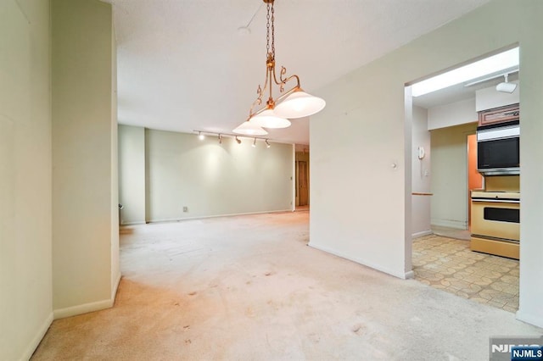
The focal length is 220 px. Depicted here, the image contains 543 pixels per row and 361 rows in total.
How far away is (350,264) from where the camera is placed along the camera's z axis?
3.15 meters

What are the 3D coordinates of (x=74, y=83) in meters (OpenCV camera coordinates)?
(-1.75, -0.86, 1.99)

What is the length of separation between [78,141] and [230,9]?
1822 mm

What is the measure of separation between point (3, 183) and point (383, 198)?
3.41 metres

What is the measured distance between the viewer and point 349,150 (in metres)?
3.38

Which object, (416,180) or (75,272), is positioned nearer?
(75,272)

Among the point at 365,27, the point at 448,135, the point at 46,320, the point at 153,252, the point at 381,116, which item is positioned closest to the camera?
the point at 46,320

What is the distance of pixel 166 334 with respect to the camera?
171cm

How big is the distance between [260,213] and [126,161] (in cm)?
446

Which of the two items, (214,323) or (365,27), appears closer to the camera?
(214,323)

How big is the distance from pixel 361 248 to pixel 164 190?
5.76 m

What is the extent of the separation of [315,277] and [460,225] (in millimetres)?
4848

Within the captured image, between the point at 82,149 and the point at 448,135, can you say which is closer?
the point at 82,149

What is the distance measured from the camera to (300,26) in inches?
90.3

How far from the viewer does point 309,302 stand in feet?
7.09

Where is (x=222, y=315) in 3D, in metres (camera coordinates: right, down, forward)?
(-0.42, 1.18, 1.95)

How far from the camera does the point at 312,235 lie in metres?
4.06

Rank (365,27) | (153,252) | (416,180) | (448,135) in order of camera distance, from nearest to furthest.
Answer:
(365,27)
(153,252)
(416,180)
(448,135)

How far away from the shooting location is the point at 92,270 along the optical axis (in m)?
2.04

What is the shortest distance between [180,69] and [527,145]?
3.90m

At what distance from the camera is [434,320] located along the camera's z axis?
1.86m

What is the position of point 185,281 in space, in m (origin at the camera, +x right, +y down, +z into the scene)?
(-1.01, 1.19, 2.64)

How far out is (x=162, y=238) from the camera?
15.5ft
